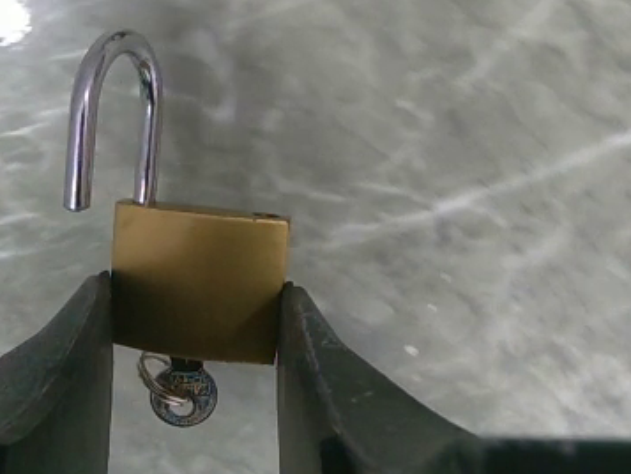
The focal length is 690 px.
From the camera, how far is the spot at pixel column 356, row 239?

7.5 inches

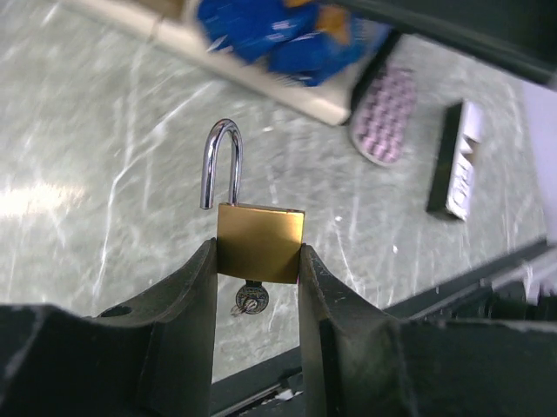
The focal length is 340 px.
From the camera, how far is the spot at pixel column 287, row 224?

5.4 inches

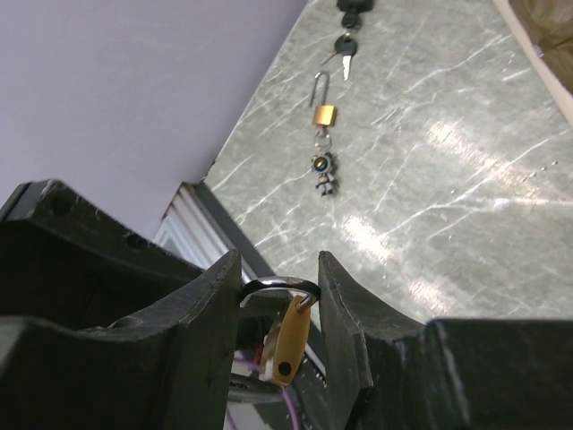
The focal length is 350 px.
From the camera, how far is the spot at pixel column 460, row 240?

14.9 inches

